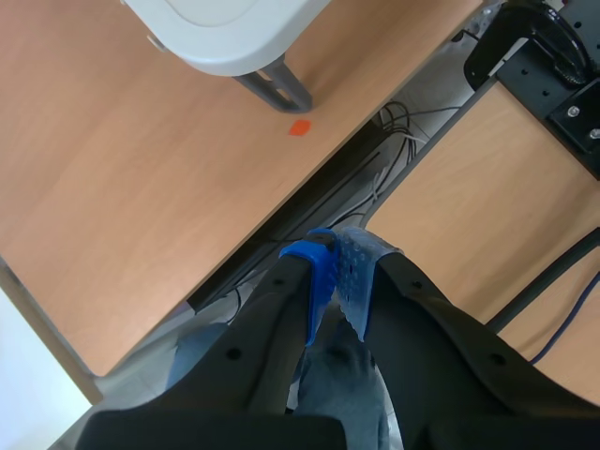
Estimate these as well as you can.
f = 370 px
distance camera the point at [226, 342]
(in centimetres) Answer in JSON.
Answer:
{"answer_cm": 7.3}
What is the true 3D distance from the point at [281, 127] to the point at [373, 157]? (in centimetres) Answer in JSON.
Answer:
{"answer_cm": 26.3}
At what distance from the camera does the point at [373, 157] appear? (in centimetres) Answer in JSON.
Answer:
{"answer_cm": 66.8}
How much distance separates the camera from the point at [202, 228]? (in centimetres) Answer in JSON.
Answer:
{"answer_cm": 49.4}
Camera-to-point at [457, 163] range? (in centimetres) Answer in JSON.
Answer:
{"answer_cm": 39.7}
For this image, determine the depth of the point at [441, 168]. (in centimetres) Answer in JSON.
Answer:
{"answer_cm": 40.1}
